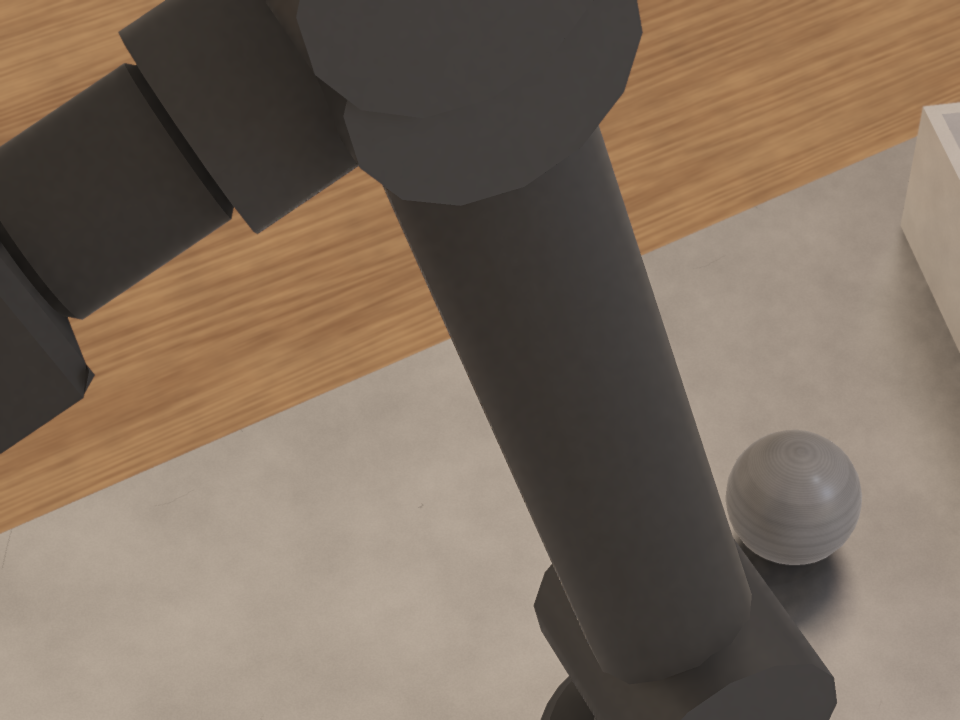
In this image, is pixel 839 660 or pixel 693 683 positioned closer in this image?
pixel 693 683

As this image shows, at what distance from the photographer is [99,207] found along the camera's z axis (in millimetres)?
547

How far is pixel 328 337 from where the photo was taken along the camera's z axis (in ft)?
7.801

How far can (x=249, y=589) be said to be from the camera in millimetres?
966

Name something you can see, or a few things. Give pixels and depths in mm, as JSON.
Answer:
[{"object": "ball", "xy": [793, 497], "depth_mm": 940}]

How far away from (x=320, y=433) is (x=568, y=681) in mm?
196

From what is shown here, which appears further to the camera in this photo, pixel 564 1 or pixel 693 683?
pixel 693 683

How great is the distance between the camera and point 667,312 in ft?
3.567

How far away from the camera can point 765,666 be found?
78.0 centimetres

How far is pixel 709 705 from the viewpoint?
2.554 ft

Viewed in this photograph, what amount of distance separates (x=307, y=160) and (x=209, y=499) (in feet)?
1.541

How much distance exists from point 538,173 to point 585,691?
301 mm

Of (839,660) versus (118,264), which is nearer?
(118,264)

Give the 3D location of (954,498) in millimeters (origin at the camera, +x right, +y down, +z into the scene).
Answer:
(208, 61, 1006)

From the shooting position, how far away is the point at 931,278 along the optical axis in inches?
43.17

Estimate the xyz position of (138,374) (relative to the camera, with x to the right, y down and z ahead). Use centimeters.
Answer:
(-34.8, 1.5, 233.7)

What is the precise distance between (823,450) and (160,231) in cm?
45.8

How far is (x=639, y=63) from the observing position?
8.876ft
